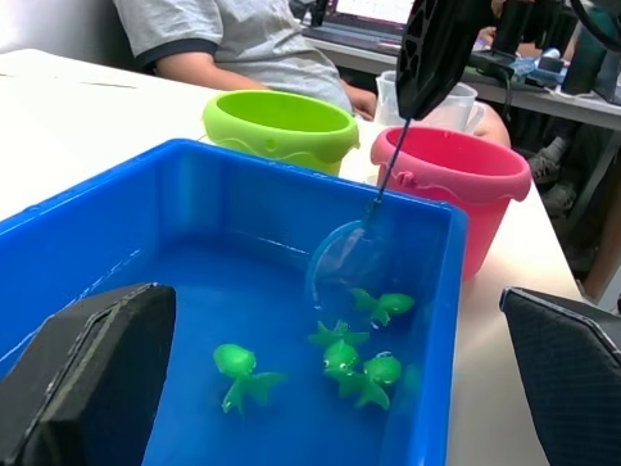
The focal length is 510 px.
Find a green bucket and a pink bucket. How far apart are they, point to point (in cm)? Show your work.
Green bucket: at (280, 136), depth ≈ 33.9 cm
Pink bucket: at (493, 181), depth ≈ 31.8 cm
Difference in the image plane ≈ 14.0 cm
Depth difference = 33.9 - 31.8 = 2.1 cm
Distance = √(difference in the image plane² + depth difference²) = √(14.0² + 2.1²) = 14.2 cm
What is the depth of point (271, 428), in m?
0.226
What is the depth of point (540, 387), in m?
0.086
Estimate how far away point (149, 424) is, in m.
0.083
